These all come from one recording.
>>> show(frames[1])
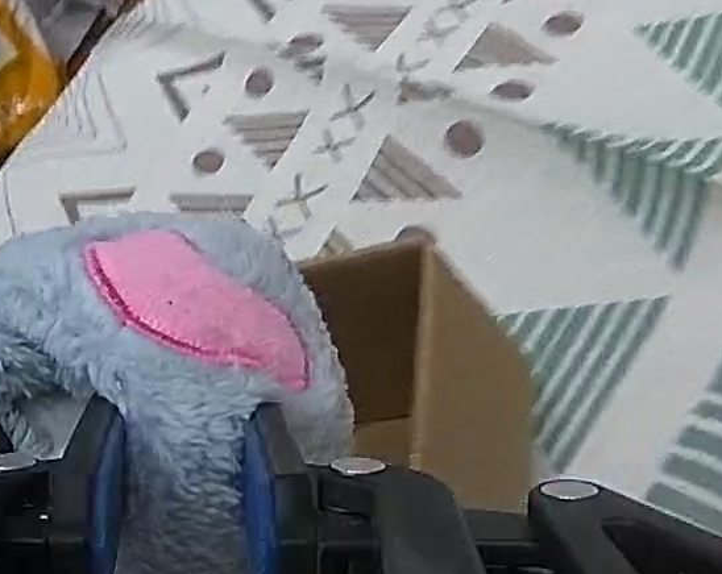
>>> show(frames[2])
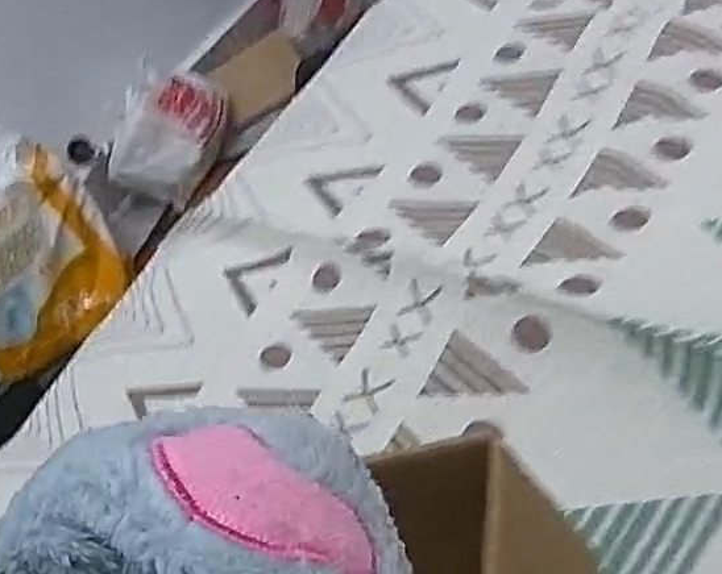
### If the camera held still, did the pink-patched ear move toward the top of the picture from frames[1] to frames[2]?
No.

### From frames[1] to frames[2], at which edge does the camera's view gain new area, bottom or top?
Top.

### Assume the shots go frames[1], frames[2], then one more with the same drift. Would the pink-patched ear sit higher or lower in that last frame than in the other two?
Lower.

